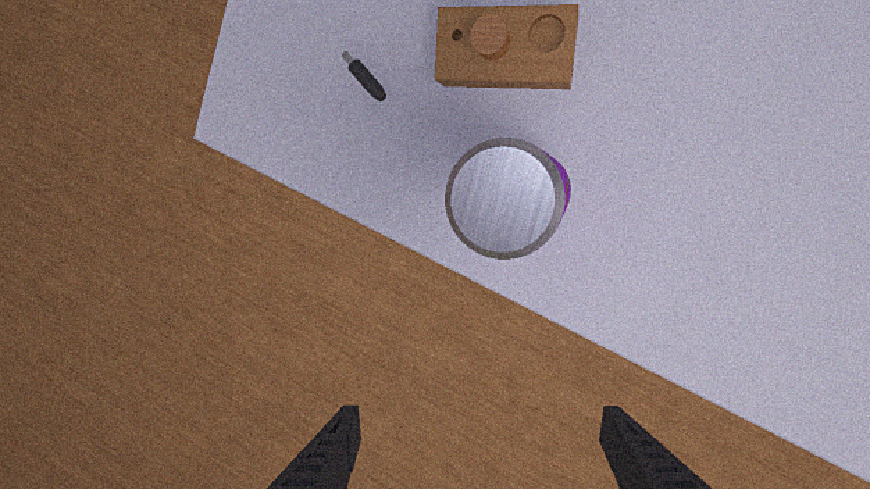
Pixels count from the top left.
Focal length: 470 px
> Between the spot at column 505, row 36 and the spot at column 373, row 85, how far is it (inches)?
~4.1 inches.
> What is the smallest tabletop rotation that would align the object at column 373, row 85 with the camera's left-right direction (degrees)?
~47 deg.
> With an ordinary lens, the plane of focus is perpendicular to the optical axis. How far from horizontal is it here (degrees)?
~19 deg.
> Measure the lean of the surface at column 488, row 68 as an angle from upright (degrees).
~90 deg.
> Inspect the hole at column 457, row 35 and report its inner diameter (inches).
~0.3 inches.
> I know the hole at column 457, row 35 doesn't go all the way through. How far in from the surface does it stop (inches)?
~0.4 inches.
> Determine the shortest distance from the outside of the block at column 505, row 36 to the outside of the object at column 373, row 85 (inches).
~1.7 inches.
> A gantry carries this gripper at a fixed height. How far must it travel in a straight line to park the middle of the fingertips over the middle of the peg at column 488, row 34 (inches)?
~6.6 inches.
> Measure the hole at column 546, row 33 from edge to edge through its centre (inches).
~0.9 inches.
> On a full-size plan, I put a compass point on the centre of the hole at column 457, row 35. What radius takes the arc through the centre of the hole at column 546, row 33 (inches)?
~2.2 inches.
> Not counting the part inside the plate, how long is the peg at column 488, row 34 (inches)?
~0.6 inches.
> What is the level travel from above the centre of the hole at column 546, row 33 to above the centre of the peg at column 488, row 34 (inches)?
~1.3 inches.
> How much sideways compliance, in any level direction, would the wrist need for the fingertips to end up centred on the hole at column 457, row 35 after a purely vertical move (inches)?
~7.0 inches.
